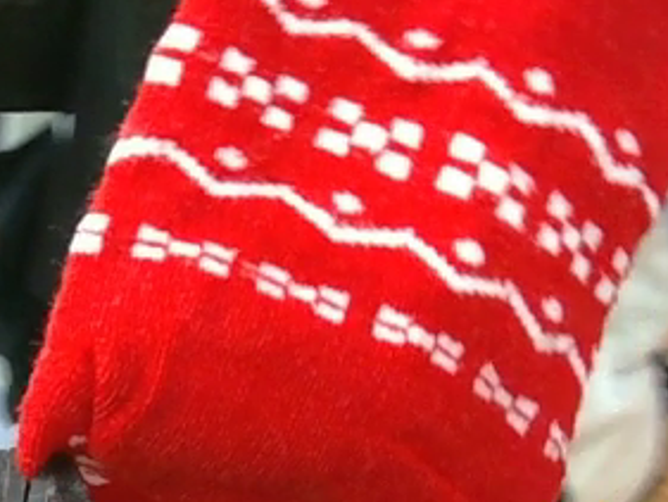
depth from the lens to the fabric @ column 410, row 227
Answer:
The camera is 13.4cm from the fabric @ column 410, row 227.
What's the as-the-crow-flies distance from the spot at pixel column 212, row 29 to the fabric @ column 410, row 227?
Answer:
~3.5cm
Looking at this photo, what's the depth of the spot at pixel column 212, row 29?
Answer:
It's 13.0cm away.
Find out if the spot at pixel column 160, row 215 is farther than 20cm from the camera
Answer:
Nope.
